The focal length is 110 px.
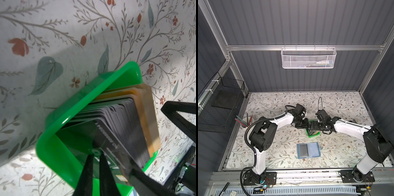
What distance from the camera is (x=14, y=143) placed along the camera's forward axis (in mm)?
88

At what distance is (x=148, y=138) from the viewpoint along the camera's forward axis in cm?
11.3

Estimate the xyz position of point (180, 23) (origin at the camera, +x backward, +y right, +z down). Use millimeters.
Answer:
(-194, 142, -121)

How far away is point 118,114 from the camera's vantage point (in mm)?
83

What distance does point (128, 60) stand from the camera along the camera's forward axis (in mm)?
143

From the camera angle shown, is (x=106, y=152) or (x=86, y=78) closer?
(x=106, y=152)

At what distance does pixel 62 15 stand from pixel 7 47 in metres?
0.048

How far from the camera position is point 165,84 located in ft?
0.689

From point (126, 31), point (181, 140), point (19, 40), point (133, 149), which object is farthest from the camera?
point (181, 140)

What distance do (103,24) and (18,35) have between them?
7.7 centimetres

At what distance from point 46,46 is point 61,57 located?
0.045 ft

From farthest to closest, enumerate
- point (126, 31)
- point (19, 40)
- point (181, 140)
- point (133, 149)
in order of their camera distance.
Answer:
point (181, 140) → point (126, 31) → point (133, 149) → point (19, 40)

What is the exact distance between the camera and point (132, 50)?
0.143 meters

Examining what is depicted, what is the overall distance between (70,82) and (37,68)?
29 millimetres

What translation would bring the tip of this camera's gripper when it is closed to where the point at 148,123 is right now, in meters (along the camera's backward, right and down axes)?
(-0.014, 0.052, -0.028)

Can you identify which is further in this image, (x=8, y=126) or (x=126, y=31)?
(x=126, y=31)

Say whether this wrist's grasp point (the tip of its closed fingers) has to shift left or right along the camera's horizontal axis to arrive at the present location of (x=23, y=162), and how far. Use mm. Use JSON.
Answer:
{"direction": "left", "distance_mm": 63}

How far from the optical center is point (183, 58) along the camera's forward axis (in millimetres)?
230

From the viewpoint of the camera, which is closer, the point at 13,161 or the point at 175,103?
the point at 13,161

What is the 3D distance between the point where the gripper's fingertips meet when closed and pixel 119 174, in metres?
0.030

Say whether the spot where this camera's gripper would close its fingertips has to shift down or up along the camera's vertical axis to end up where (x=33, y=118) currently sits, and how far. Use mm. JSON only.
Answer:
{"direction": "up", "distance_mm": 35}

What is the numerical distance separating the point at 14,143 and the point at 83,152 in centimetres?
5.8

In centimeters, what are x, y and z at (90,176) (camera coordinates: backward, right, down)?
(-7.0, -0.5, 4.7)

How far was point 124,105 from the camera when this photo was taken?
84 millimetres

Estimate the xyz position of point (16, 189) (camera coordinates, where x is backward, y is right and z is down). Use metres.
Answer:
(-0.096, -0.073, 0.077)

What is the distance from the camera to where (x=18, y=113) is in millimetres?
86
